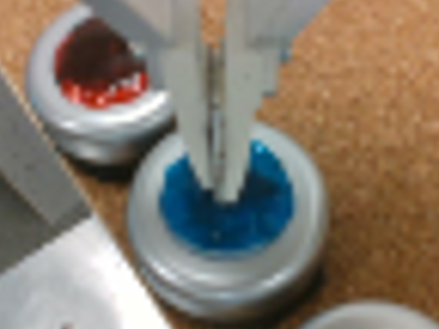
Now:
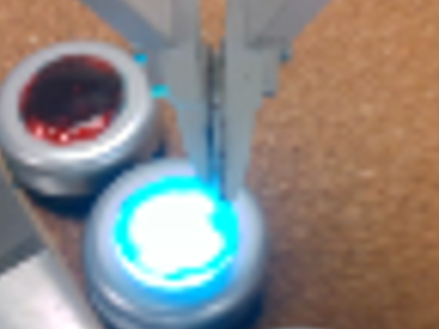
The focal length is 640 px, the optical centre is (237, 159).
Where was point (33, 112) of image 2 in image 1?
[69, 74]
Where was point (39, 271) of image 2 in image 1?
[93, 234]
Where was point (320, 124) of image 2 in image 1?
[381, 73]
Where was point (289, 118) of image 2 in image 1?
[346, 68]
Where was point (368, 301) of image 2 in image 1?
out of view
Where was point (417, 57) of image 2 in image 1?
out of view
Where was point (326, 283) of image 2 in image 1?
[394, 248]
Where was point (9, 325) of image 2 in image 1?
[66, 289]
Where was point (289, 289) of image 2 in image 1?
[354, 256]
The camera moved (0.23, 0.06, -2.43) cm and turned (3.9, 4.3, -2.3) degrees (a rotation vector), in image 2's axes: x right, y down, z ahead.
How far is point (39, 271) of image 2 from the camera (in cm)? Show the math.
Same point in image 1: (93, 234)
Lens distortion: small
Corrected for the turn = (93, 234) rotated by (-3.9, -4.3, 2.3) degrees = (36, 274)
Shift in x = 36 - 39 = -3 px, too small to triangulate
Estimated depth ≈ 71.9 cm
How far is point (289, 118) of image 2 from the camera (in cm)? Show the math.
Same point in image 1: (346, 68)
Lens distortion: small
Corrected for the turn = (346, 68) rotated by (-3.9, -4.3, 2.3) degrees = (299, 116)
Shift in x = 299 - 289 = 10 px
Pixels from centre = 299 - 237 = 62 px
Depth = (focal length * move right - pixels from centre * move ahead) / shift = (640 * 0.23 - 62 * (-2.43)) / 10 = (147.2 - (-150.66)) / 10 = 297.86 / 10 = 29.8 cm
